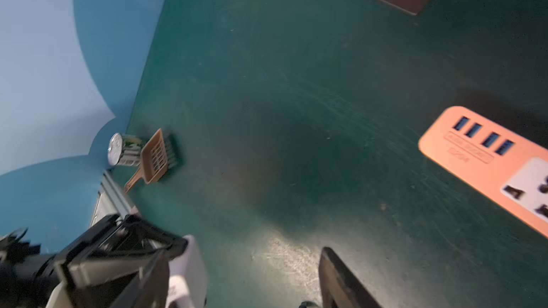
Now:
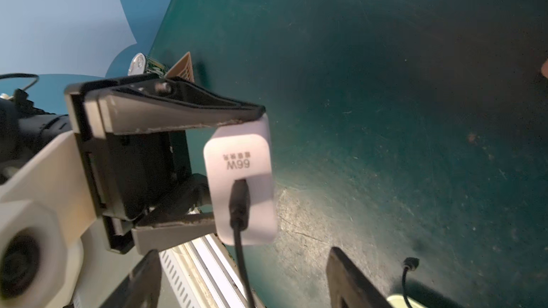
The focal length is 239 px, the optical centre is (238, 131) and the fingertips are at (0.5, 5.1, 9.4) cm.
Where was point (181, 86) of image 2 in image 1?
[135, 227]
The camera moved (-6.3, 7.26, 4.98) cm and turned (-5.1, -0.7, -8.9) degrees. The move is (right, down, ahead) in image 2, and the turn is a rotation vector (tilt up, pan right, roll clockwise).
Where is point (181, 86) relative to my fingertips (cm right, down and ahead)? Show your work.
Same point in image 1: (135, 227)
Lens distortion: small, but non-square pixels can throw off triangulation
Depth: about 16.7 cm
Right of the camera: about -4.0 cm
Down from the camera: about -2.9 cm
Offset = (right, down, depth) - fingertips = (-4.0, -2.9, 16.7) - (0.5, 5.1, 9.4) = (-4.5, -8.0, 7.3) cm
If I closed now, would that point be between the fingertips? no
